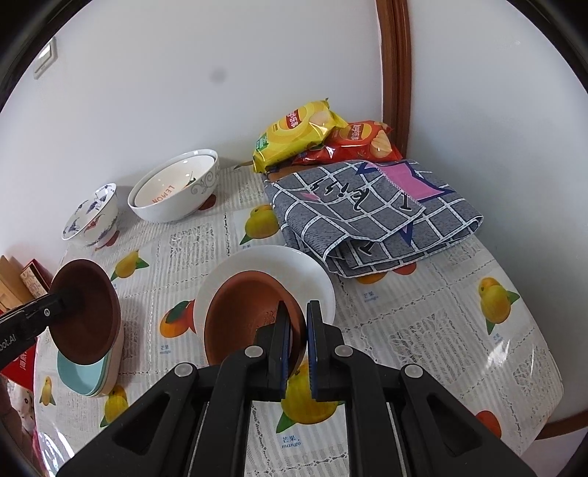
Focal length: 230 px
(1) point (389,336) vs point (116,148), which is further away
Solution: point (116,148)
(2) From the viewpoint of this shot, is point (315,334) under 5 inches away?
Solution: yes
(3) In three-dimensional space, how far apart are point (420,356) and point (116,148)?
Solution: 26.0 inches
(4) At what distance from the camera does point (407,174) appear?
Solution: 12.1 inches
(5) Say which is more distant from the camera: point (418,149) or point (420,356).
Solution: point (418,149)
